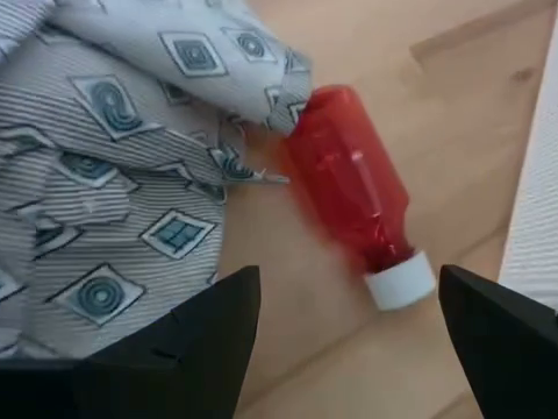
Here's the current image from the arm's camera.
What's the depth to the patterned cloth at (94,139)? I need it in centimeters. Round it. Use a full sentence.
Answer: The patterned cloth at (94,139) lies at roughly 12 centimeters from the camera.
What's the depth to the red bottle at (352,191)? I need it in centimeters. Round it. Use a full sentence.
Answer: The red bottle at (352,191) lies at roughly 17 centimeters from the camera.
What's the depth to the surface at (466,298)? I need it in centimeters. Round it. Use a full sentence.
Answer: The surface at (466,298) lies at roughly 9 centimeters from the camera.
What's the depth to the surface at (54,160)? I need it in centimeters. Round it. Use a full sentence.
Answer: The surface at (54,160) lies at roughly 11 centimeters from the camera.
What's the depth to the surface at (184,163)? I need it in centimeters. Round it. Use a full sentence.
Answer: The surface at (184,163) lies at roughly 13 centimeters from the camera.
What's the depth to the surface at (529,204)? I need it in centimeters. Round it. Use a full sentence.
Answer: The surface at (529,204) lies at roughly 19 centimeters from the camera.
